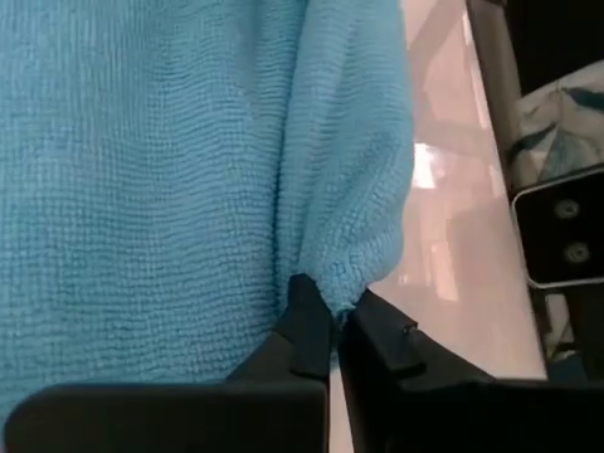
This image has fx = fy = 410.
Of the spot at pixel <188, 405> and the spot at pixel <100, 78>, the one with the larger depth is the spot at pixel <100, 78>.
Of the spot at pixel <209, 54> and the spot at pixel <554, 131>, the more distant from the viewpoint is the spot at pixel <554, 131>.
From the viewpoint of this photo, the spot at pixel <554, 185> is 17.4 centimeters away.
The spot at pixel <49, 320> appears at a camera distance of 9.1 centimeters.
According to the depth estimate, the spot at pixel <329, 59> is 12.5 centimeters from the camera.
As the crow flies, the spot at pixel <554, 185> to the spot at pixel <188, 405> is 18.5 centimeters.
